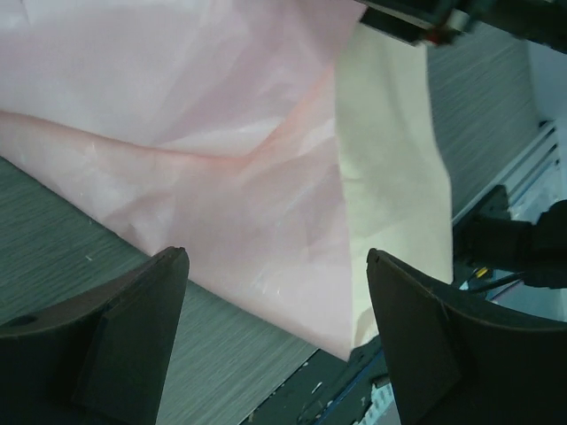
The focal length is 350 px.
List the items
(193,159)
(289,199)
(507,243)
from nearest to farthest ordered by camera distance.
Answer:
(193,159) → (289,199) → (507,243)

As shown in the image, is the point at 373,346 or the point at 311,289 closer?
the point at 311,289

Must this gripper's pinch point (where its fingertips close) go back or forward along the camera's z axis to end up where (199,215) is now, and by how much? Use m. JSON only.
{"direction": "forward", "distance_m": 0.089}

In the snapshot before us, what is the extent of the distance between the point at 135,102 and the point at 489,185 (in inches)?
17.83

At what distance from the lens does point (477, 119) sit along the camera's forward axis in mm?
440

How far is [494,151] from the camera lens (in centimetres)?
47.1

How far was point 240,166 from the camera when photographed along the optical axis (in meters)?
0.25

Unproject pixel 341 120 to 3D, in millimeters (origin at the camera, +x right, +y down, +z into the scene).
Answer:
(50, -82, 305)

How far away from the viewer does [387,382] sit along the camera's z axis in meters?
0.36

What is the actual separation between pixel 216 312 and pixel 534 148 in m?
0.56

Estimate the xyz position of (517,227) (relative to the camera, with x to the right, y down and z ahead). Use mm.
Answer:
(264, 15, 389)

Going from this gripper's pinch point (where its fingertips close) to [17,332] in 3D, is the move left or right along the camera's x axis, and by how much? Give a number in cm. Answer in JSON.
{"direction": "left", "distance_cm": 4.5}

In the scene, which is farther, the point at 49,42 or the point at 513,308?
the point at 513,308

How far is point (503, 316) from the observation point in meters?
0.08

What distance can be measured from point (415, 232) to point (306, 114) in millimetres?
187

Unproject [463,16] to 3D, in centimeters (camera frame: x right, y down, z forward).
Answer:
(10.1, -11.2, 19.4)

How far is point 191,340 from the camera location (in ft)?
0.80

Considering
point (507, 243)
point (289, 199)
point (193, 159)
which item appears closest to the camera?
point (193, 159)

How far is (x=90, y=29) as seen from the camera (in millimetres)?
194

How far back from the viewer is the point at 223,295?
25.2cm

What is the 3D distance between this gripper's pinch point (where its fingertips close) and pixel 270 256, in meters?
0.13

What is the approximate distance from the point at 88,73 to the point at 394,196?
28.0cm

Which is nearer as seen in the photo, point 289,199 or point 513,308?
point 289,199

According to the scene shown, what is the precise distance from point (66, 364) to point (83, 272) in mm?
155

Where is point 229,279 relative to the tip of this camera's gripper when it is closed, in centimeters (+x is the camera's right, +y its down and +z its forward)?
(-3.7, 2.9, 10.5)

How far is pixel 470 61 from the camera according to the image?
1.377 ft

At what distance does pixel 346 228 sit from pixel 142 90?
0.20 meters
